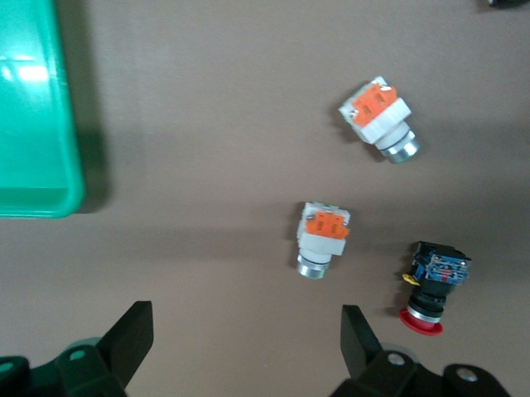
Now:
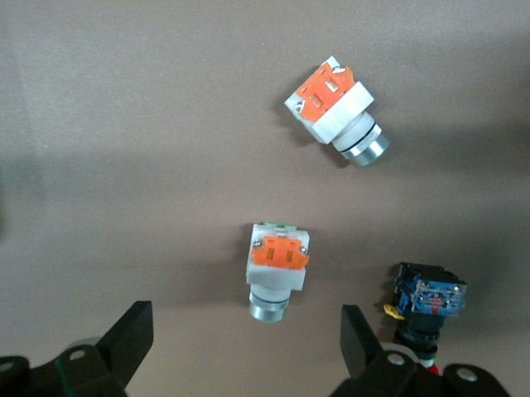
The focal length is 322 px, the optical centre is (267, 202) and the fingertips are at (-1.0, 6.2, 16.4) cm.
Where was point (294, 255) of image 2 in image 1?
[338, 227]
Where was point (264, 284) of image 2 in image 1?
[312, 249]
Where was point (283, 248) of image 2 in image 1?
[330, 222]
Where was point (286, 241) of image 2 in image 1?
[333, 217]
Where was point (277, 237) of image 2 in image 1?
[326, 213]
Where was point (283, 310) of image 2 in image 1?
[324, 270]
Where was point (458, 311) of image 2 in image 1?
[462, 281]
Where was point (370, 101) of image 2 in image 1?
[408, 113]
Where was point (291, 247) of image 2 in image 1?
[336, 222]
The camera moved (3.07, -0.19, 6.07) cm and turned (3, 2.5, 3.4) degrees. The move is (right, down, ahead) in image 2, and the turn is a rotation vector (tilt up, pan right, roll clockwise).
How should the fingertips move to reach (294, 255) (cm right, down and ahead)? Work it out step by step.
Same point in image 1: (338, 227)
Lens distortion: small
Corrected for the turn = (338, 227) rotated by (-3, -2.5, -3.4) degrees = (326, 240)
Parallax in x = 326 - 294 = 32 px
Pixels from centre = 326 - 267 = 59 px
Depth = (focal length · move right - pixels from centre · move ahead) / parallax = (322 · 3.07 - 59 · 6.07) / 32 = (988.54 - 358.13) / 32 = 630.41 / 32 = 19.7 cm
Right of the camera = (x - centre x) · depth / focal length = (294 - 267) · 19.7 / 322 = 1.7 cm
Down from the camera = (y - centre y) · depth / focal length = (255 - 202) · 19.7 / 322 = 3.2 cm
Offset = (right, down, depth) - fingertips = (1.7, 3.2, 19.7) - (-1.0, 6.2, 16.4) = (2.7, -3.0, 3.3) cm
Between the fingers? no
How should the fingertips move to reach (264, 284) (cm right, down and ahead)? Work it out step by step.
Same point in image 1: (312, 249)
Lens distortion: small
Corrected for the turn = (312, 249) rotated by (-3, -2.5, -3.4) degrees = (301, 264)
Parallax in x = 301 - 264 = 37 px
Pixels from centre = 301 - 267 = 34 px
Depth = (focal length · move right - pixels from centre · move ahead) / parallax = (322 · 3.07 - 34 · 6.07) / 37 = (988.54 - 206.38) / 37 = 782.16 / 37 = 21.1 cm
Right of the camera = (x - centre x) · depth / focal length = (264 - 267) · 21.1 / 322 = -0.2 cm
Down from the camera = (y - centre y) · depth / focal length = (284 - 202) · 21.1 / 322 = 5.4 cm
Offset = (right, down, depth) - fingertips = (-0.2, 5.4, 21.1) - (-1.0, 6.2, 16.4) = (0.8, -0.8, 4.7) cm
Between the fingers? no
